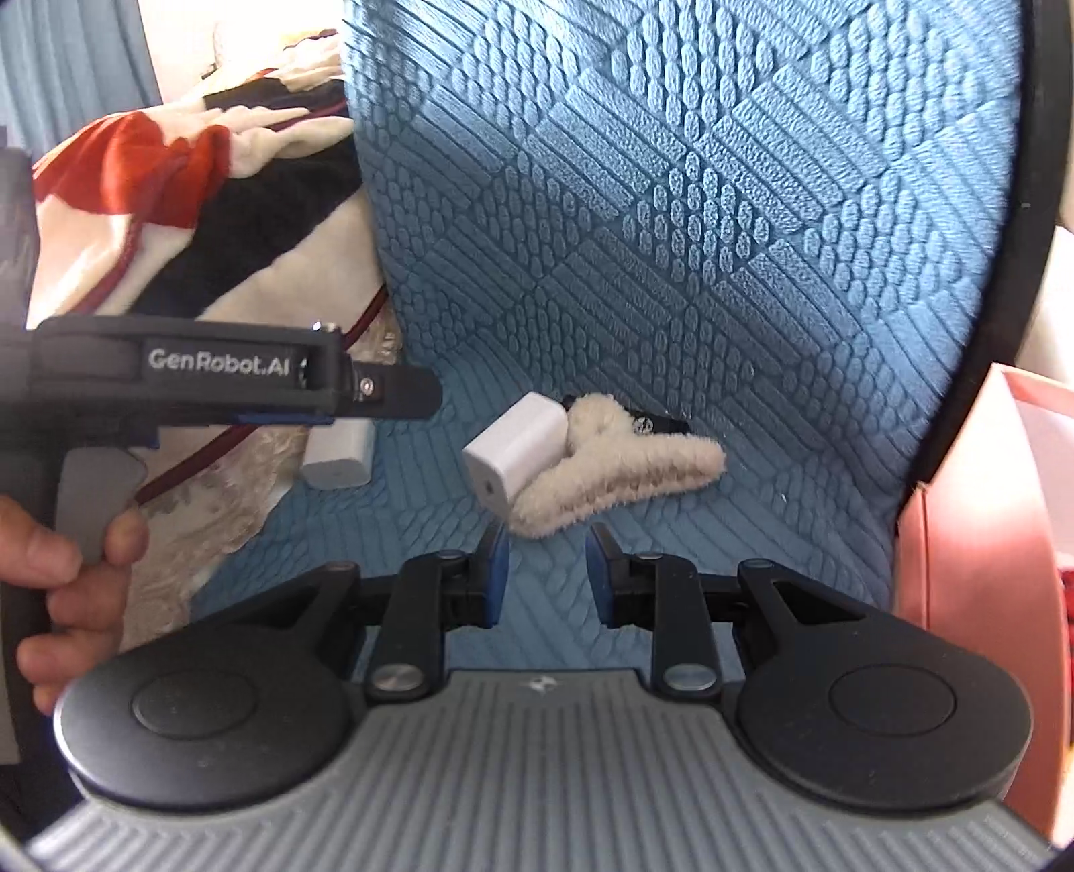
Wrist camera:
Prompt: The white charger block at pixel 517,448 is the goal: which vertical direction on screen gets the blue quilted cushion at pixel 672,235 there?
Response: down

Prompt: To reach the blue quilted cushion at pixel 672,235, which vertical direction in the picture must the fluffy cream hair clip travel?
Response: up

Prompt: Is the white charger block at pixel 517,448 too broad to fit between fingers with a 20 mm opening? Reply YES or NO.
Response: YES

